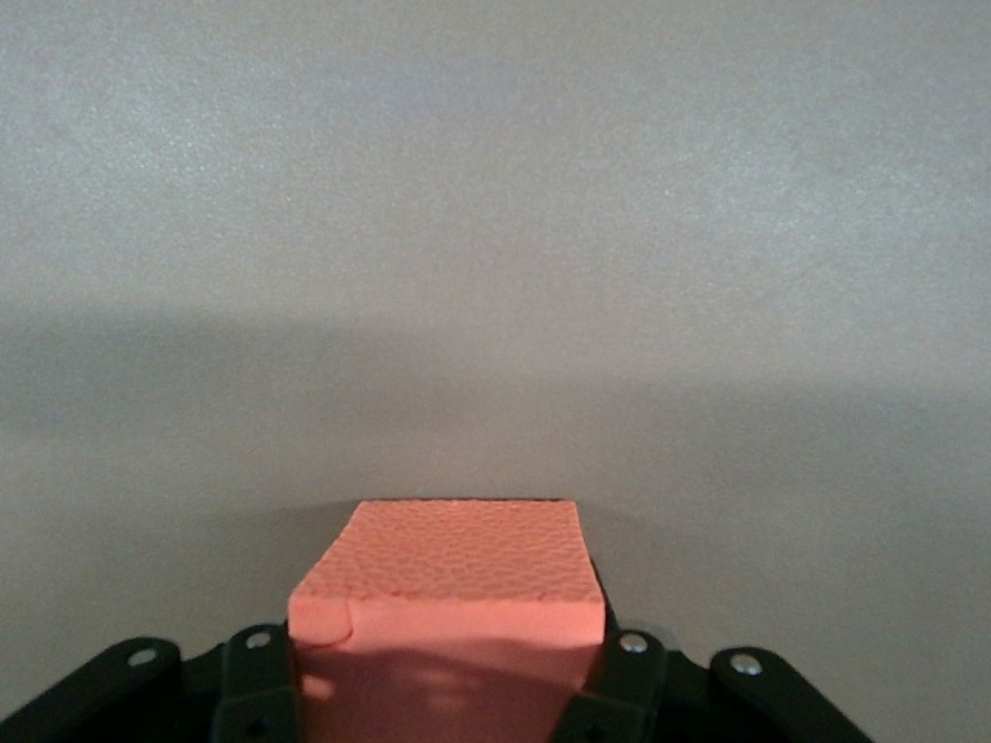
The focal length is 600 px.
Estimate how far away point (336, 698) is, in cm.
11.4
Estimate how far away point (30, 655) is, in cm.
17.4
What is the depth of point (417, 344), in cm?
16.0
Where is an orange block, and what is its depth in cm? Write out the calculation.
Position in the image: (449, 619)
Edges: (290, 621), (603, 621)
Size in the image = 603 − 290 = 313 px
Actual size ≈ 5.8 cm
Depth = focal length × actual size ÷ size in the image = 600 × 5.8 ÷ 313 = 11.1 cm
